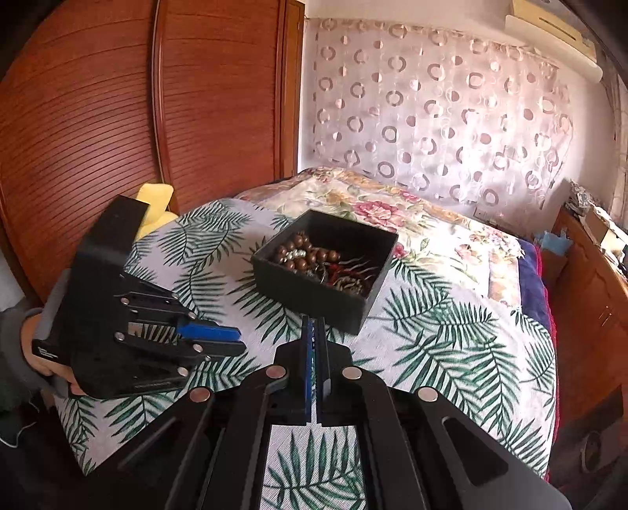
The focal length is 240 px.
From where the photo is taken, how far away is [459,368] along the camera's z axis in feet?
0.659

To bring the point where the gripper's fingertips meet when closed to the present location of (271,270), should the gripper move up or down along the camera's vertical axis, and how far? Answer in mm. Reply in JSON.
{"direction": "up", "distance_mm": 31}

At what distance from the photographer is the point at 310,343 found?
0.099 m

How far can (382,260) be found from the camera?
0.985 feet

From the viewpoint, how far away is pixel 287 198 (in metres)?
1.062

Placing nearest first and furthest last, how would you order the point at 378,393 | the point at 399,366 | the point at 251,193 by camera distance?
the point at 378,393 < the point at 399,366 < the point at 251,193

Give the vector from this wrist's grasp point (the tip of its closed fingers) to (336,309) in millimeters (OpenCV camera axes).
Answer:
(21, 6, 97)

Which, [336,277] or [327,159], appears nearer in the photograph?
[336,277]

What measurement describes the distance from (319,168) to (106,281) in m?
1.462

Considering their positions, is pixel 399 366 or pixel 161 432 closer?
pixel 161 432

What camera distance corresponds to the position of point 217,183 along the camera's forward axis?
3.438 ft

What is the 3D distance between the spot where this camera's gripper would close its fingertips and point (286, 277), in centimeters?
11.3

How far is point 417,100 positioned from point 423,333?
1.943m

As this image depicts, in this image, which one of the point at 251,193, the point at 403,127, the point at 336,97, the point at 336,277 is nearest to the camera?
the point at 336,277

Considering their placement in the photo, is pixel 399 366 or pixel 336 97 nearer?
pixel 399 366

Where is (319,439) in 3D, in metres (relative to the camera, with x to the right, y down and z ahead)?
(0.006, 0.140, 0.157)

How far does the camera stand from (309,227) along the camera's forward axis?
335 millimetres

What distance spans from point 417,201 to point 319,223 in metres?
1.105

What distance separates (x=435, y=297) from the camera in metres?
0.283

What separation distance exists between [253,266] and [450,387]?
240 millimetres

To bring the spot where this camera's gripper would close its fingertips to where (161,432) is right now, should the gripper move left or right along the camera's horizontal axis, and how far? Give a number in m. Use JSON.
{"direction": "left", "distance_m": 0.044}

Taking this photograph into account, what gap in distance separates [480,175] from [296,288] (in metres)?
1.960

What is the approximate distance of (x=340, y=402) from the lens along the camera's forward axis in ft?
0.233

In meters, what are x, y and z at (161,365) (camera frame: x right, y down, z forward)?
(-0.102, 0.068, 0.130)

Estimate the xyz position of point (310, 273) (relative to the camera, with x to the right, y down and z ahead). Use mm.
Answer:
(-2, 10, 274)

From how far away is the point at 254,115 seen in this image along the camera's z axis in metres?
1.042

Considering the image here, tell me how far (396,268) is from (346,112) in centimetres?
201.0
